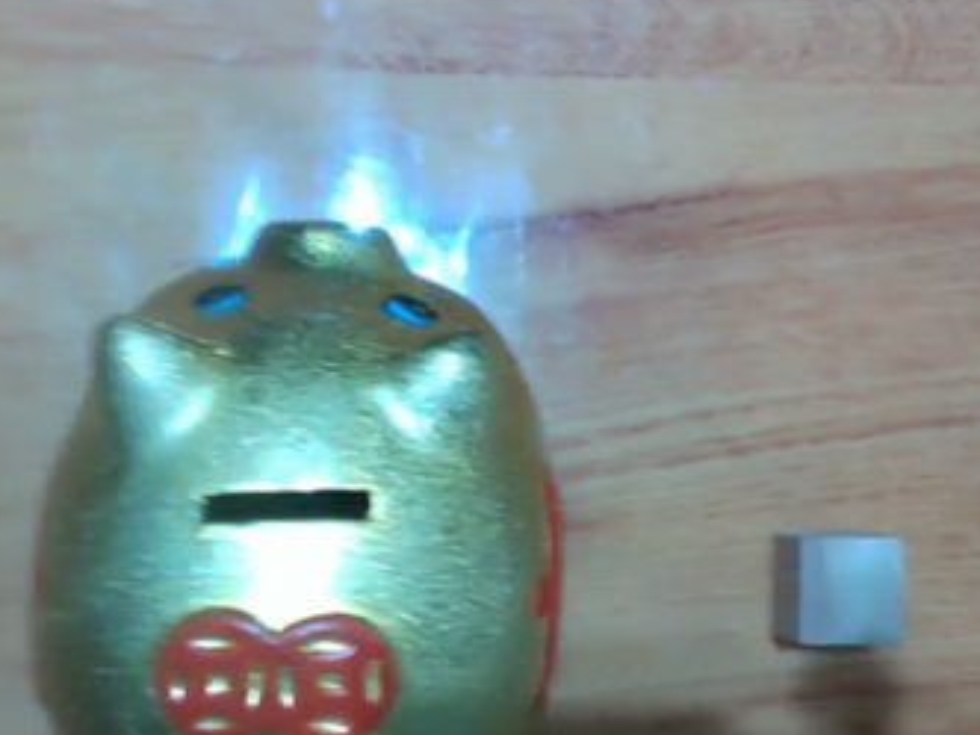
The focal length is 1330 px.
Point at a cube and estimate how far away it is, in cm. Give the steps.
Position in the image: (839, 594)
Edge pixels: (771, 590), (904, 590)
Size in pixels = 904 - 771 = 133 px
Real size ~ 3.6 cm
Depth = focal length * real size / size in pixels = 1330 * 3.6 / 133 = 36.0 cm
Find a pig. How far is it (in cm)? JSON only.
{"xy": [293, 594], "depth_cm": 27.8}
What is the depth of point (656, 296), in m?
0.40
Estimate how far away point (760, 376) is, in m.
0.40
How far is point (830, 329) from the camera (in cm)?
39.7
